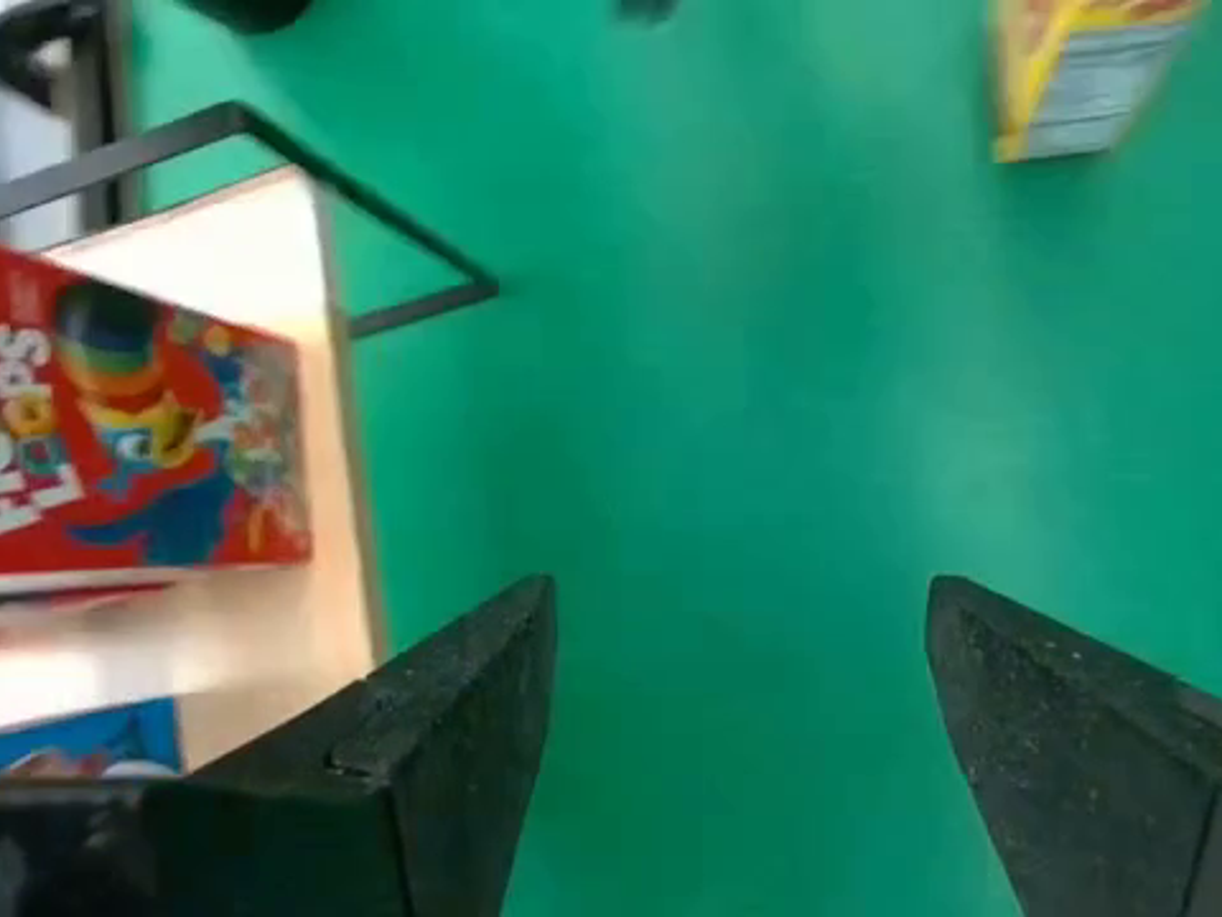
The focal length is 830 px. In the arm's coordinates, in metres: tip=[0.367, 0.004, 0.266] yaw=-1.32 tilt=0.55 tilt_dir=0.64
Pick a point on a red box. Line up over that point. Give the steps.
Red box: pixel (77, 416)
Where the gripper would land: (831, 599)
Offset right in the image ≈ -0.158 m
Offset up in the image ≈ 0.043 m
Image right, in the arm's axes = (cos(yaw), sin(yaw)) = (cos(-1.32), sin(-1.32)) = (0.248, -0.969)
Image up, in the arm's axes = (-sin(yaw), cos(yaw)) = (0.969, 0.248)
Move = offset right * image right + offset up * image up = -0.158 * (0.248, -0.969) + 0.043 * (0.969, 0.248) = (0.002, 0.164) m
New position = tip + move = (0.367, 0.004) + (0.002, 0.164) = (0.369, 0.168) m
Length of the move = sqrt(0.002^2 + 0.164^2) = 0.164 m
Lined up before the move (within 0.02 m)? 0.164 >= 0.02, so no
